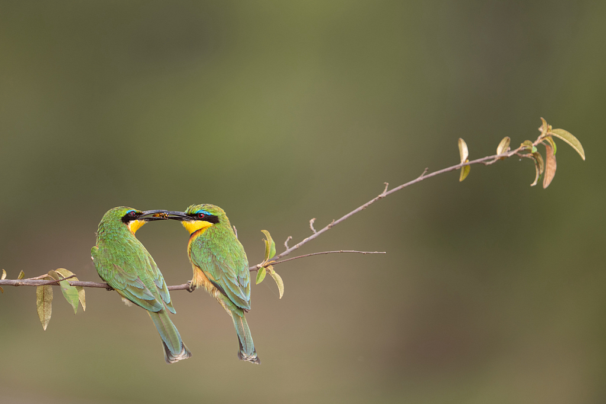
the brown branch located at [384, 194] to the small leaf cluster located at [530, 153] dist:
15.5 cm
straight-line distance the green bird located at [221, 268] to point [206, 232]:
3.6 cm
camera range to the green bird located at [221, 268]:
67.6 cm
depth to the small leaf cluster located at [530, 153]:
73.2 cm
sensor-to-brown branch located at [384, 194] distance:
69.6 cm
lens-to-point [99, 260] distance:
62.3 cm
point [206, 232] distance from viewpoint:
68.9 cm
